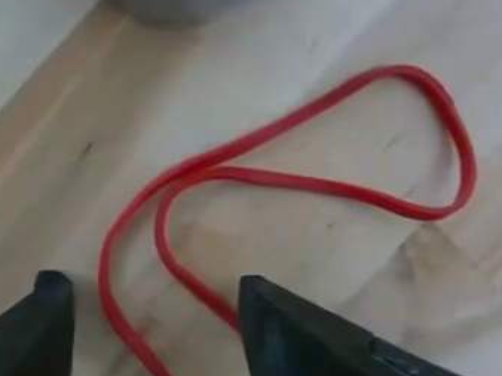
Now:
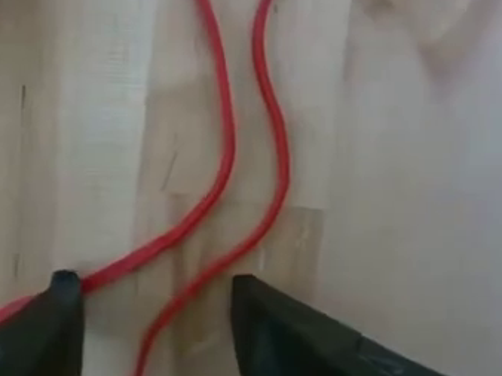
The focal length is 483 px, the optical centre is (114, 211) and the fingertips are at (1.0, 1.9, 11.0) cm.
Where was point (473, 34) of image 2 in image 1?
[451, 342]
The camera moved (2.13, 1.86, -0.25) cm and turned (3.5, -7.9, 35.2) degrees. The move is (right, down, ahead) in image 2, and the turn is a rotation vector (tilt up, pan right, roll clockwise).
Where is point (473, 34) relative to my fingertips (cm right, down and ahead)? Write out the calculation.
Match in image 1: (451, 342)
Lens distortion: small
Corrected for the turn = (451, 342) rotated by (-3.5, 7.9, -35.2) degrees = (586, 120)
Disparity in x = 586 - 473 = 113 px
Pixels from centre = 586 - 114 = 472 px
Depth = (focal length * move right - pixels from centre * move ahead) / disparity = (483 * 2.13 - 472 * (-0.25)) / 113 = (1028.79 - (-118)) / 113 = 1146.79 / 113 = 10.1 cm
Right of the camera = (x - centre x) * depth / focal length = (473 - 114) * 10.1 / 483 = 7.5 cm
Down from the camera = (y - centre y) * depth / focal length = (34 - 211) * 10.1 / 483 = -3.7 cm
Offset = (right, down, depth) - fingertips = (7.5, -3.7, 10.1) - (1.0, 1.9, 11.0) = (6.5, -5.6, -0.9) cm
Would the fingertips close on that exact spot? no
